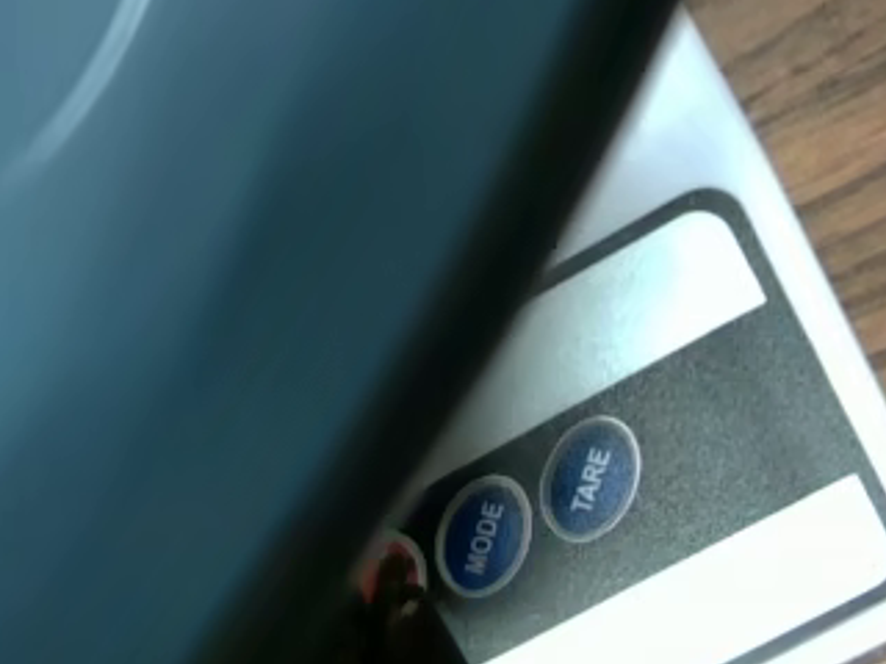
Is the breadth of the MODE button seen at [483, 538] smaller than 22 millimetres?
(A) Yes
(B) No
A
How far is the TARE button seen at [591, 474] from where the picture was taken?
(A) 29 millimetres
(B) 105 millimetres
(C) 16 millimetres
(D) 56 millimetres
B
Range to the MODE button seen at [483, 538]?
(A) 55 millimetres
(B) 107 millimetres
B
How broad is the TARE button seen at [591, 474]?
14 millimetres.
